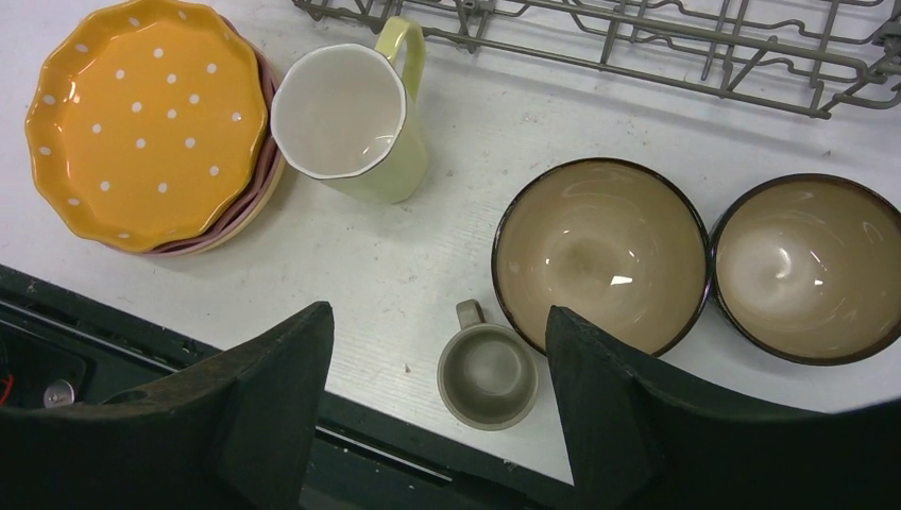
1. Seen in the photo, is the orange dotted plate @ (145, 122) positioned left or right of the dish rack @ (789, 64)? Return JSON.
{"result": "left"}
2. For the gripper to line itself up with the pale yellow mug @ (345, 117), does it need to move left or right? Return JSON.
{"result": "left"}
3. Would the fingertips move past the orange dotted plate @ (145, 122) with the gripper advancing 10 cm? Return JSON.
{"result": false}
